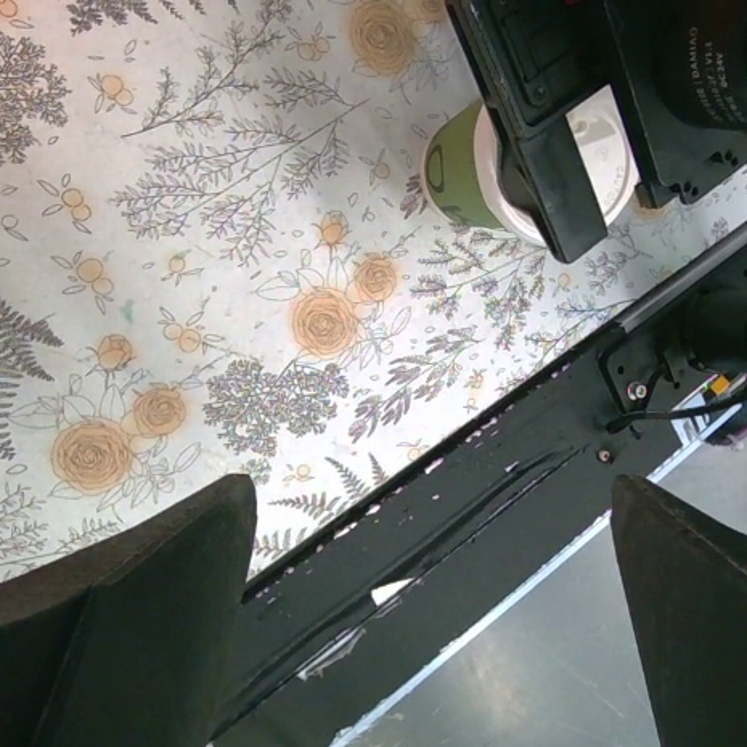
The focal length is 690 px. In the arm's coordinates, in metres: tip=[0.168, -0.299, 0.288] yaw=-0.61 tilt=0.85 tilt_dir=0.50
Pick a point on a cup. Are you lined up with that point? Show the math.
Cup: at (455, 185)
Going straight down, the gripper lands at: (226, 366)
Gap right in the picture ≈ 0.124 m
Gap up in the picture ≈ 0.102 m
Picture right, in the arm's axes = (cos(yaw), sin(yaw)) = (cos(-0.61), sin(-0.61)) = (0.820, -0.573)
Picture up, in the arm's axes = (-sin(yaw), cos(yaw)) = (0.573, 0.820)
Move = gap right × picture right + gap up × picture up = 0.124 × (0.820, -0.573) + 0.102 × (0.573, 0.820) = (0.160, 0.013) m
New position = tip + move = (0.168, -0.299) + (0.160, 0.013) = (0.328, -0.286) m
Length of the move = √(0.160² + 0.013²) = 0.161 m
Lined up (within 0.02 m)? 0.161 ≥ 0.02, so no
